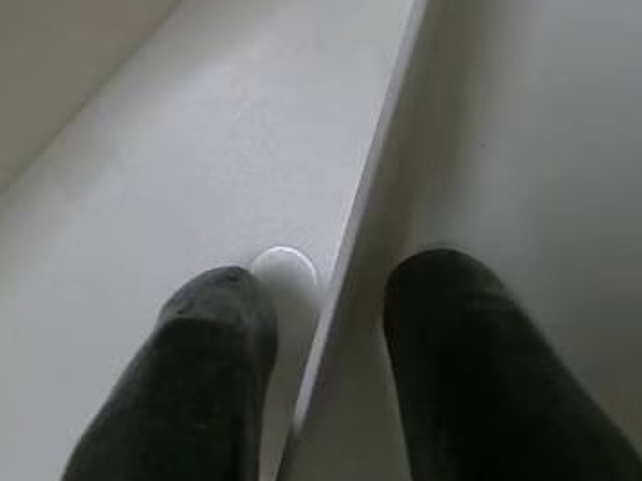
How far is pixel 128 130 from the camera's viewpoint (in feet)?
0.422

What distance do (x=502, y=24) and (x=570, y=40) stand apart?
0.010 metres

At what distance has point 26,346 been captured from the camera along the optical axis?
130 millimetres

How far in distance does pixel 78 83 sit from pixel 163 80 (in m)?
0.015

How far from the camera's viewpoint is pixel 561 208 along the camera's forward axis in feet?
0.363

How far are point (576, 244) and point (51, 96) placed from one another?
0.090 m

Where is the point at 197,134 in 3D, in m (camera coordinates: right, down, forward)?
(-0.021, -0.018, 0.126)

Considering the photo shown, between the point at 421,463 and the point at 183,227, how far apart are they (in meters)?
0.064

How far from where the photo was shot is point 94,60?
0.126m

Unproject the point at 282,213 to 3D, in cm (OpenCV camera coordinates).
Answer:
(-0.6, -0.4, 12.1)

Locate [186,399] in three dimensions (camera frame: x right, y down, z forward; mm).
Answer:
(-12, 14, 64)

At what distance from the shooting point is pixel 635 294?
0.109 m

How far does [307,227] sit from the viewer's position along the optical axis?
120 mm

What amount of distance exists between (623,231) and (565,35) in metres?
0.031

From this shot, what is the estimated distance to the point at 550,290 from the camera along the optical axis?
10.9 centimetres

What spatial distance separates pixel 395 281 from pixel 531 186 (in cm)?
2.8

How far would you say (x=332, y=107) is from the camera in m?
0.121

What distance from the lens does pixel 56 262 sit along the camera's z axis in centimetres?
13.0
